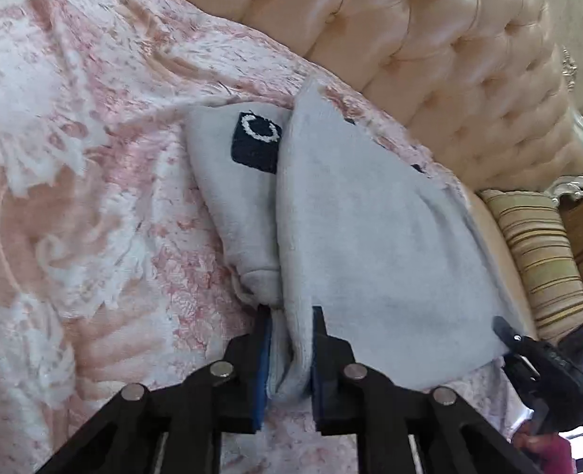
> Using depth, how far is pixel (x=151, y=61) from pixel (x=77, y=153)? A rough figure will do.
13 cm
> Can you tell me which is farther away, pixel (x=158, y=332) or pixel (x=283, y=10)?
pixel (x=283, y=10)
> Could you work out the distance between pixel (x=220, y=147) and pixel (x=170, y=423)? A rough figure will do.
15 cm
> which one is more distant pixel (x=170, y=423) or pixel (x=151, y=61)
pixel (x=151, y=61)
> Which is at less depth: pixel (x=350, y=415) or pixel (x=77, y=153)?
pixel (x=350, y=415)
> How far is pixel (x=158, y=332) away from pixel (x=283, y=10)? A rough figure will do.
46 cm
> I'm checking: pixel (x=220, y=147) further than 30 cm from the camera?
nope
